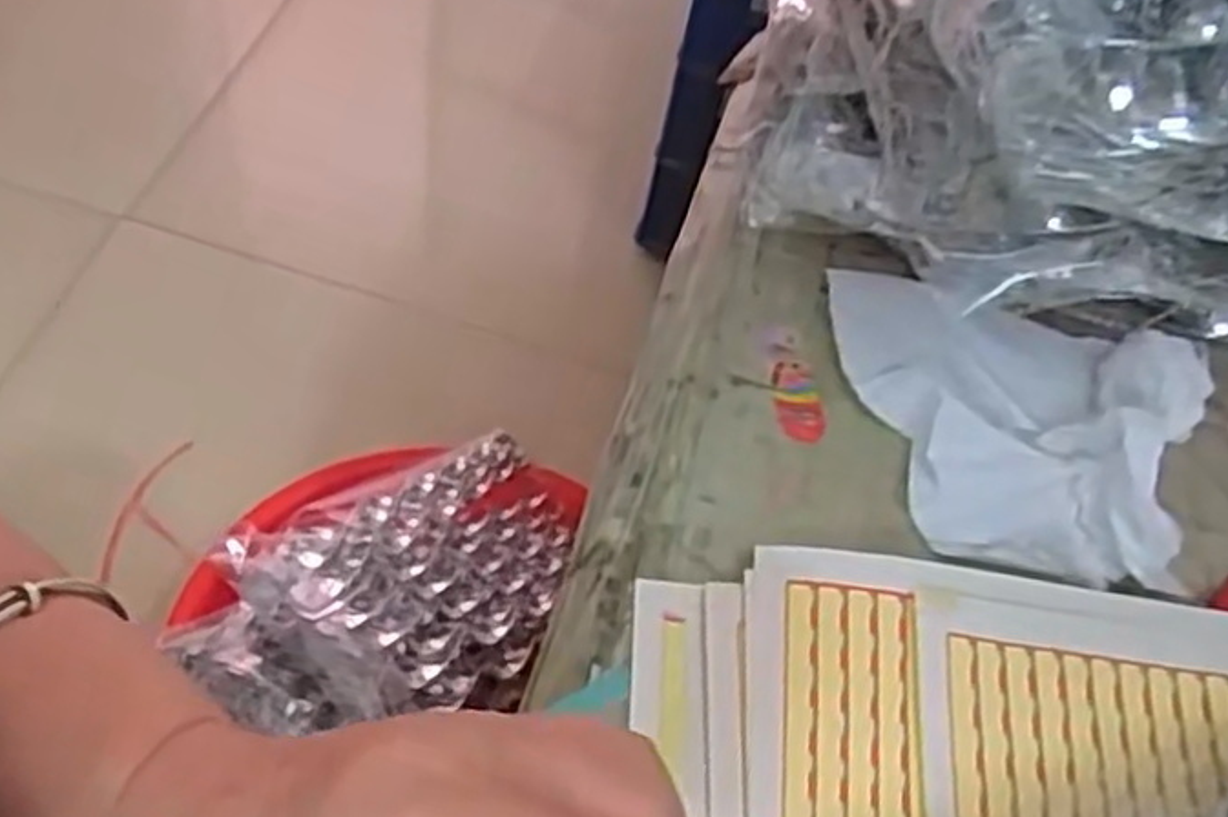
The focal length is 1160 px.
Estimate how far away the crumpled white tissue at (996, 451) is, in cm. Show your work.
Opposite edges: (827, 310), (1213, 391)
Physical span ≈ 13.3 cm
Span in the image = √((1213 − 827)² + (391 − 310)²) = 394 px
Distance = focal length × physical span / span in the image = 1160 × 13.3 / 394 = 39.2 cm
